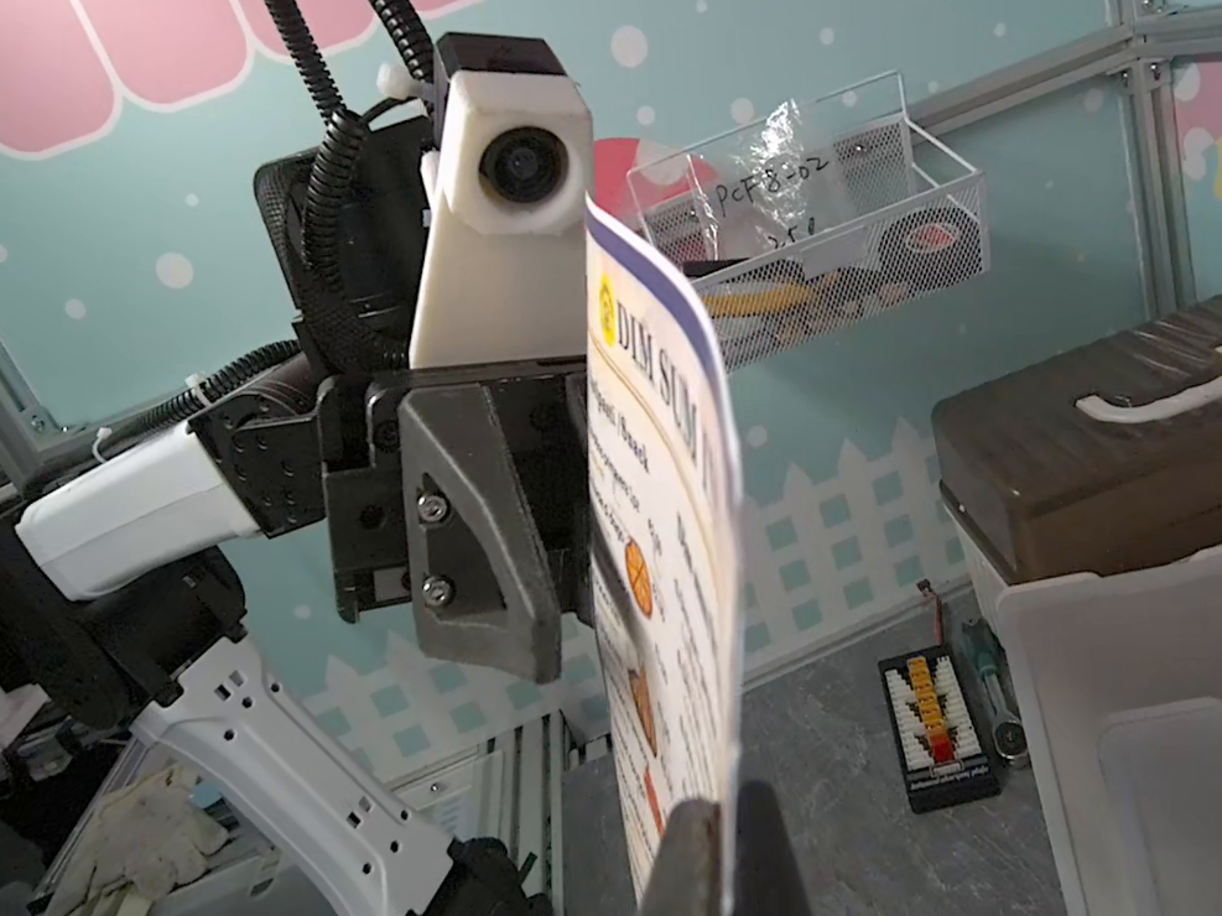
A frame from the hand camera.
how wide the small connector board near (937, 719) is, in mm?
Best guess: 71 millimeters.
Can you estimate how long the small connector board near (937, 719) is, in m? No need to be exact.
Roughly 0.13 meters.
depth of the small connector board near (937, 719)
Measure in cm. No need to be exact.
The camera is 68 centimeters from the small connector board near (937, 719).
